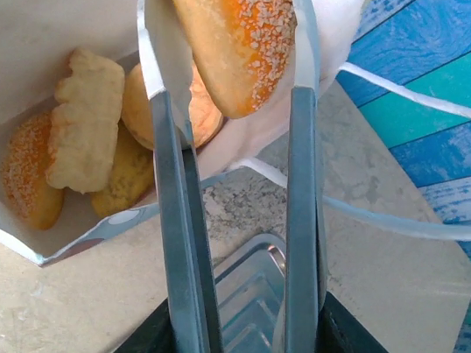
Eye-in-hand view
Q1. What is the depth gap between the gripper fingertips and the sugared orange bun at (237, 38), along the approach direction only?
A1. Something like 83 mm.

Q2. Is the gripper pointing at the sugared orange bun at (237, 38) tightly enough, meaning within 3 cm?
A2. no

